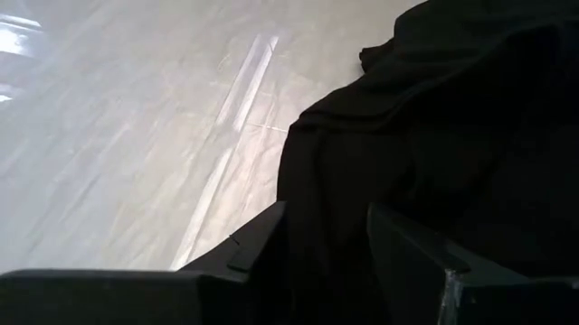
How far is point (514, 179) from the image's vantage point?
5.48 inches

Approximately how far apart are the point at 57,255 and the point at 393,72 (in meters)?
0.207

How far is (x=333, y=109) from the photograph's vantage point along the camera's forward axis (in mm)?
162

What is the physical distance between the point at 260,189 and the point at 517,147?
0.458 ft

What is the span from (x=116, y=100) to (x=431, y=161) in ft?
0.683

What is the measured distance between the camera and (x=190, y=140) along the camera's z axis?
7.70 inches

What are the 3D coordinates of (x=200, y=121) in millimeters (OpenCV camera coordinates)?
(-64, -31, 204)

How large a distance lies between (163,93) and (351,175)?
0.153 meters

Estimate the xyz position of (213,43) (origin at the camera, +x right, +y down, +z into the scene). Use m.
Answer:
(-0.067, -0.102, 0.245)

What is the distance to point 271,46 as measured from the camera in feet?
0.817

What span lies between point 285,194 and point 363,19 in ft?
0.706

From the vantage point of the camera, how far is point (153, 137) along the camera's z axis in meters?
0.195

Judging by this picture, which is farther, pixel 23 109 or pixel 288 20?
pixel 288 20

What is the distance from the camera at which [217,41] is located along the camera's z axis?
24.7 centimetres

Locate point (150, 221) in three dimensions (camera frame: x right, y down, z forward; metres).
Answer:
(-0.081, 0.032, 0.167)

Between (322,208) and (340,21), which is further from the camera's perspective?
(340,21)

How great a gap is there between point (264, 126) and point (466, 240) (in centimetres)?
13.8

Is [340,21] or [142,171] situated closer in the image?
[142,171]

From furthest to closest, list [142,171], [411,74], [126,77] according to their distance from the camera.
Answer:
1. [126,77]
2. [142,171]
3. [411,74]

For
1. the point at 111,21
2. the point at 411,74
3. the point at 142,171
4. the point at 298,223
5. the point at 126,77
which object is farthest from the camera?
the point at 111,21

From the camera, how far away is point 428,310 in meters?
0.063

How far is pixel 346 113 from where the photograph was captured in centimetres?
15.9

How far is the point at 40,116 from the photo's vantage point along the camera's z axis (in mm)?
196
